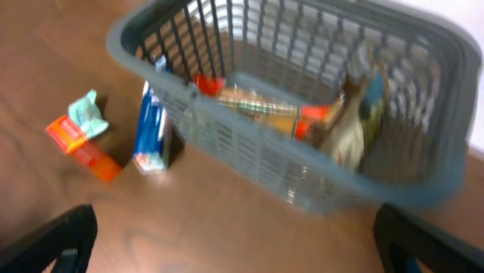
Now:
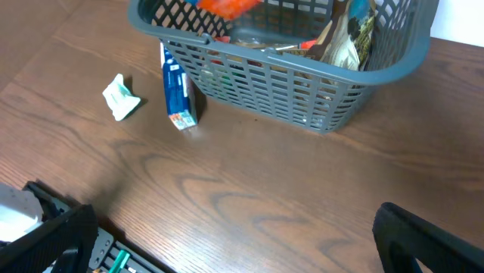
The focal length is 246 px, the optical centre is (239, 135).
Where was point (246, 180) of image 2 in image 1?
[209, 253]
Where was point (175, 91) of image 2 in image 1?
[150, 127]
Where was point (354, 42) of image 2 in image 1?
[362, 124]
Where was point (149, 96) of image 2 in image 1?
[120, 124]
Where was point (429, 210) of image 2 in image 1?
out of view
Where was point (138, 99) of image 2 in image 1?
[105, 124]
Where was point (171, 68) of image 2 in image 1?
[152, 99]
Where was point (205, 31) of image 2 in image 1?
[200, 70]
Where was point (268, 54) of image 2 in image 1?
[266, 132]
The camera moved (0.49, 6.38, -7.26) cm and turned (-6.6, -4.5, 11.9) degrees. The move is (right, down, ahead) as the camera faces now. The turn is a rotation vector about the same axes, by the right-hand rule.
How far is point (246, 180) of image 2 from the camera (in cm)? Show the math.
Match in image 1: (209, 253)
Lens distortion: small
With the camera's turn undone = (209, 253) rotated by (6.6, 4.5, -11.9) degrees = (250, 221)
Shift in y = 221 − 180 = 41 px
Pixels from centre = 221 − 135 = 86 px
Depth = (focal length × move down − pixels from centre × move ahead) ÷ shift = (246 × 6.38 − 86 × (-7.26)) ÷ 41 = (1569.48 − (-624.36)) ÷ 41 = 2193.84 ÷ 41 = 53.5 cm
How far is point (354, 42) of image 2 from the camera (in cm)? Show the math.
Match in image 1: (362, 124)
Lens distortion: small
With the camera's turn undone = (362, 124) rotated by (6.6, 4.5, -11.9) degrees = (381, 65)
Shift in x = 381 − 354 = 27 px
Pixels from centre = 381 − 239 = 142 px
Depth = (focal length × move right − pixels from centre × move ahead) ÷ shift = (246 × 0.49 − 142 × (-7.26)) ÷ 27 = (120.54 − (-1030.92)) ÷ 27 = 1151.46 ÷ 27 = 42.6 cm
